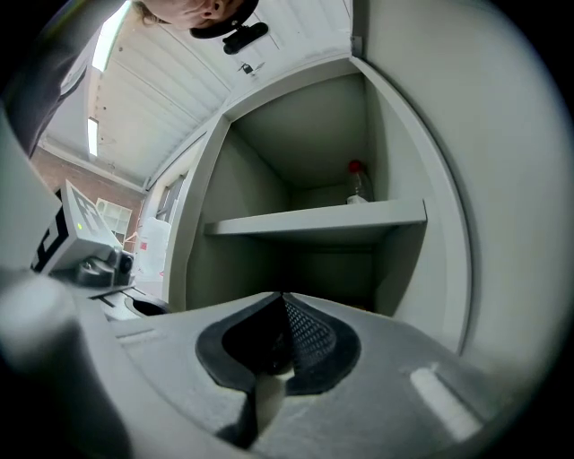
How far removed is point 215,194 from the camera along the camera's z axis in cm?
21.3

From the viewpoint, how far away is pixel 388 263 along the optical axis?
0.644ft

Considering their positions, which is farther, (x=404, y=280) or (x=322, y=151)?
(x=322, y=151)

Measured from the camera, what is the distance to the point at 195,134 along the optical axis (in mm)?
1477

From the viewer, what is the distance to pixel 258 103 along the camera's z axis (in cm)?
18.3

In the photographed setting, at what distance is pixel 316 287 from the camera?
16.13 inches

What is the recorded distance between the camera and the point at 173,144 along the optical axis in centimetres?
170.4

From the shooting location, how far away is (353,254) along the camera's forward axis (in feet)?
1.27

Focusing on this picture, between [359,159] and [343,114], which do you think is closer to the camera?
[343,114]

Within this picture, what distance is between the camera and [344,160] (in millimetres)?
331

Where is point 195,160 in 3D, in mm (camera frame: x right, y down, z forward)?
(-147, -106, 180)

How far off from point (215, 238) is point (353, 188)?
13.16 inches

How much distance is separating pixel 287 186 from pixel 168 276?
0.42 meters

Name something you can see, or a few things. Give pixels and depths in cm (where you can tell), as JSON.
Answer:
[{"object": "open locker", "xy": [448, 297]}, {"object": "small red-capped bottle", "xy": [356, 186], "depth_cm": 32.1}, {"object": "shelf", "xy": [314, 220], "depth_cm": 12.6}]

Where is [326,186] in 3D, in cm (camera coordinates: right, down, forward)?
(14.1, -14.6, 45.8)

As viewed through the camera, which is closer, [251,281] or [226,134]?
[226,134]

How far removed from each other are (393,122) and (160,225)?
132.2 centimetres

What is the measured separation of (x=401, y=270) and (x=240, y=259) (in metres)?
0.27
